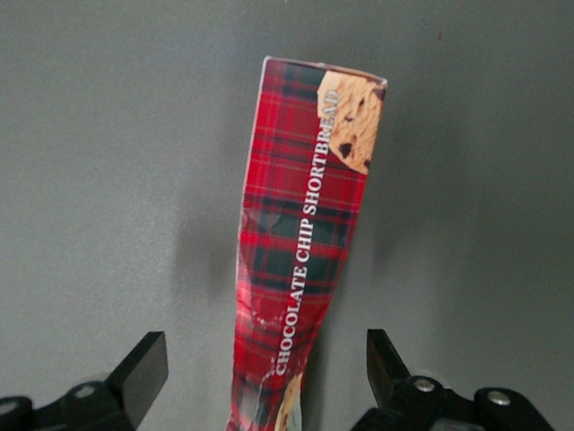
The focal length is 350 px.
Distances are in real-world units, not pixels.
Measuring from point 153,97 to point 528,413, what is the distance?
0.165m

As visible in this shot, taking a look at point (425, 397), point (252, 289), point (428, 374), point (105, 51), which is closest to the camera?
point (425, 397)

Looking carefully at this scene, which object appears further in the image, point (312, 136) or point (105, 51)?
point (105, 51)

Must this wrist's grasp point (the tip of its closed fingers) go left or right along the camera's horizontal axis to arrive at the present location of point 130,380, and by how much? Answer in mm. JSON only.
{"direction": "left", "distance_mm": 41}

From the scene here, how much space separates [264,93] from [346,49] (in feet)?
0.195

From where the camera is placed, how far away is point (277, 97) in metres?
0.108

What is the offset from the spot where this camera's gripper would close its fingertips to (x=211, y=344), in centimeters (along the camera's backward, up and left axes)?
(-0.2, -0.7, 2.5)

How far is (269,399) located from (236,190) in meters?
0.085

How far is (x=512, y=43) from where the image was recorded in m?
0.149

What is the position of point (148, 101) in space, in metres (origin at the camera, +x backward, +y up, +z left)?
(-0.145, 0.050, 0.059)

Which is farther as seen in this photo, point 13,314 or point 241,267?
point 13,314

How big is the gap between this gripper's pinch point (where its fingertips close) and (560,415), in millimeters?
163

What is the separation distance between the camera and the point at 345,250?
119mm

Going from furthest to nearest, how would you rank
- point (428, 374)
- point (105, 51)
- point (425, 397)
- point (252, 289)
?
point (428, 374) > point (105, 51) > point (252, 289) > point (425, 397)

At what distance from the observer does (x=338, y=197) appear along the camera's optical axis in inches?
4.47

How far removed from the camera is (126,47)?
0.462ft

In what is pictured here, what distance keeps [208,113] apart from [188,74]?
17mm

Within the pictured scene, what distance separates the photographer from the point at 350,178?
0.113 meters

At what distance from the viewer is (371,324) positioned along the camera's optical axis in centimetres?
16.8

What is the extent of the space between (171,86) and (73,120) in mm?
43

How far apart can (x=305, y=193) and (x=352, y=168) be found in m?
0.017

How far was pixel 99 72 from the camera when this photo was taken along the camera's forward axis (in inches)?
5.57

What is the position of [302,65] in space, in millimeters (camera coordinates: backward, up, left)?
(-105, 47, -4)

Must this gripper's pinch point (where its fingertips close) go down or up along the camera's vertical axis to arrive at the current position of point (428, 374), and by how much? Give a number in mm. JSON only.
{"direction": "down", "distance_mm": 24}

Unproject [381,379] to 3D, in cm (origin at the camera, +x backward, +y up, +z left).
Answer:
(-12.2, -5.6, -3.3)

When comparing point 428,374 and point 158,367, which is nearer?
point 158,367

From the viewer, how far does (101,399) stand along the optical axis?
10.0 centimetres
